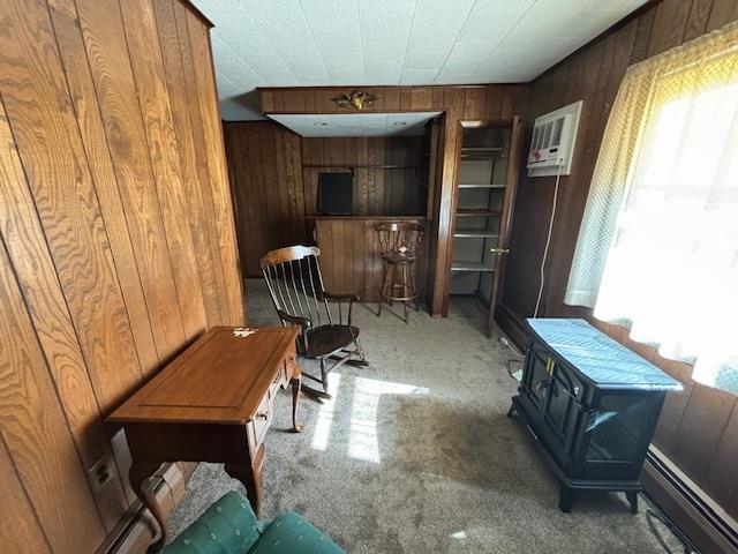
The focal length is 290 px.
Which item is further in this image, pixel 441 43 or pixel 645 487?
pixel 441 43

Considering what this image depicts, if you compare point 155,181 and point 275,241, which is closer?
point 155,181

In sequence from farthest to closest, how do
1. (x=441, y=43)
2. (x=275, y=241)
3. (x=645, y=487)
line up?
1. (x=275, y=241)
2. (x=441, y=43)
3. (x=645, y=487)

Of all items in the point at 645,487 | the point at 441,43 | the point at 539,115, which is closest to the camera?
the point at 645,487

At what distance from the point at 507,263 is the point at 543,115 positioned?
1.34 meters

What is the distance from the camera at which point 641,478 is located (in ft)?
4.70

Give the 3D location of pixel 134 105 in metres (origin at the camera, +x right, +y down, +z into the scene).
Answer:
(-0.91, -0.66, 1.14)

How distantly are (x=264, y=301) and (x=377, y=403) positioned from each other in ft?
7.76

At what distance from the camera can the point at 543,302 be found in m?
2.35

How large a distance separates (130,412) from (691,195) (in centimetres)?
223

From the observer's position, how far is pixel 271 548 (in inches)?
33.3

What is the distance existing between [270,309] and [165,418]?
8.71ft

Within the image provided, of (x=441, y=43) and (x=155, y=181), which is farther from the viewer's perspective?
(x=441, y=43)

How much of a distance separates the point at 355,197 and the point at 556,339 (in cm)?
351

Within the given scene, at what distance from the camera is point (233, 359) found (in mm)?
1242

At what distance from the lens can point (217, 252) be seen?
1.73 m

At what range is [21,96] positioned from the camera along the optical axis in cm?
77

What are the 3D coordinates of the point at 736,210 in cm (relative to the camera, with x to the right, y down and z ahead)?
(130, -24, 104)

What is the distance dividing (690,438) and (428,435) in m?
1.17

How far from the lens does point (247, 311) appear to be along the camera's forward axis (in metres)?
3.50

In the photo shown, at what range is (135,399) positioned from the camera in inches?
39.6

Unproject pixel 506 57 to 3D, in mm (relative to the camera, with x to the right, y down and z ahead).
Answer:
(985, -1570, 2098)

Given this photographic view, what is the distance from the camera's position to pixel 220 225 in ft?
5.78
